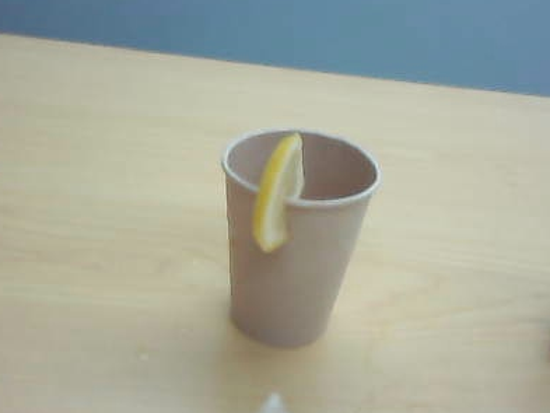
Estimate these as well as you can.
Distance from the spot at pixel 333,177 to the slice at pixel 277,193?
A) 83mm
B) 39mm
A) 83mm
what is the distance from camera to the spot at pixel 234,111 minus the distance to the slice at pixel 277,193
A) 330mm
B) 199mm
A) 330mm
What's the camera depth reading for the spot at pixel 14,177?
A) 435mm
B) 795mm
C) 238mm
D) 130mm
A) 435mm
